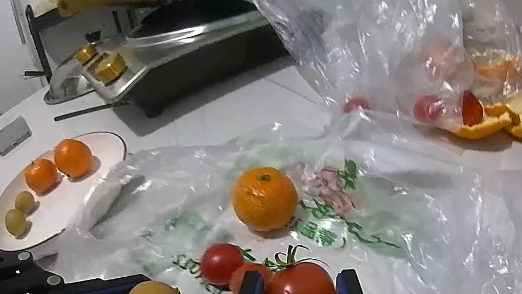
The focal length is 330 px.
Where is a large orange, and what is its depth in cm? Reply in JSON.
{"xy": [263, 193], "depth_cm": 21.6}
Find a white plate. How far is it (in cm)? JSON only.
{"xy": [55, 210], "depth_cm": 27.2}
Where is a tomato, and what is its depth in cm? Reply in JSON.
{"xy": [220, 259], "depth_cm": 19.4}
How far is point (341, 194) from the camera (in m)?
0.24
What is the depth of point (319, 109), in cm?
36.6
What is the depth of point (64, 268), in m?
0.18
